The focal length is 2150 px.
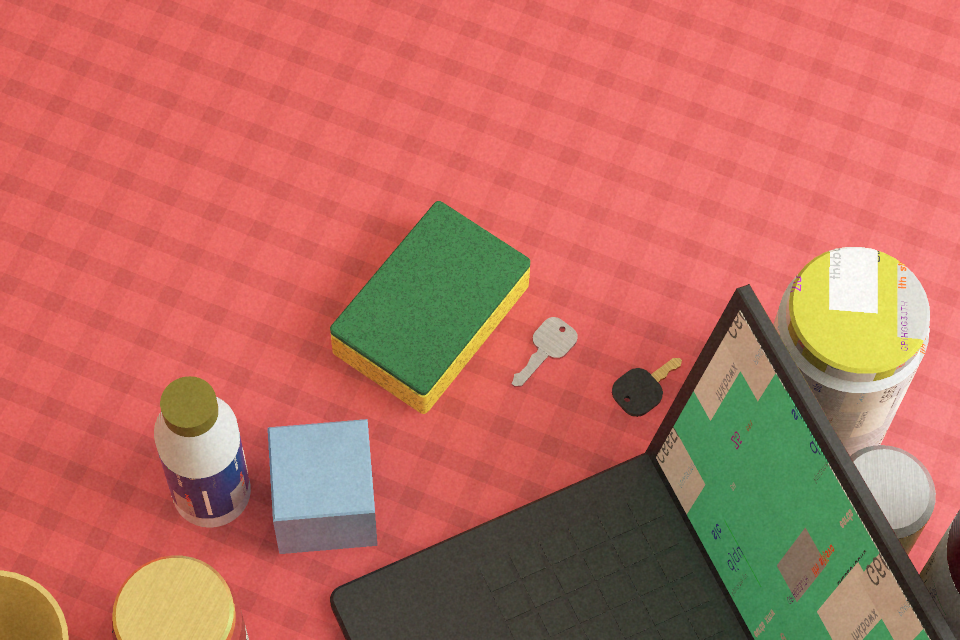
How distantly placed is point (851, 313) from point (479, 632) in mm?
277

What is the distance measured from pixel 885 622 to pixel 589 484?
240 mm

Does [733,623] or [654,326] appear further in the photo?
[654,326]

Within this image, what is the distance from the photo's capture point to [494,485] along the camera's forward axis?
1267 millimetres

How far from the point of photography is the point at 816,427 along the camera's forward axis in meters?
1.072

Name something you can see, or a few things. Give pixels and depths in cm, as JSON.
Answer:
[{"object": "bottle", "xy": [201, 453], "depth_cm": 116.3}, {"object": "jar", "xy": [856, 337], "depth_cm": 114.5}]

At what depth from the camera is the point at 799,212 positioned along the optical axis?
1.350m

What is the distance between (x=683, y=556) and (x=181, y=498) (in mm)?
289

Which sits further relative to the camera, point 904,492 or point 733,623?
point 733,623

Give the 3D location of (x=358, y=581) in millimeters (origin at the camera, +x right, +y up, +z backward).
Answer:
(-69, -149, -1227)

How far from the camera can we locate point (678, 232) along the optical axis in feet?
4.405

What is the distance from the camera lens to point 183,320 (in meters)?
1.310

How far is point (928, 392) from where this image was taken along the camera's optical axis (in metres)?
1.298

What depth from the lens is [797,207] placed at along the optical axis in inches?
53.22

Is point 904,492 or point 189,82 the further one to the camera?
point 189,82

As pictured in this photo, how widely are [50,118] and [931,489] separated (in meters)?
0.606

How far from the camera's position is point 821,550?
110.5 cm

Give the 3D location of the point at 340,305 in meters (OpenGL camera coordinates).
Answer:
(-0.086, 0.009, -1.316)
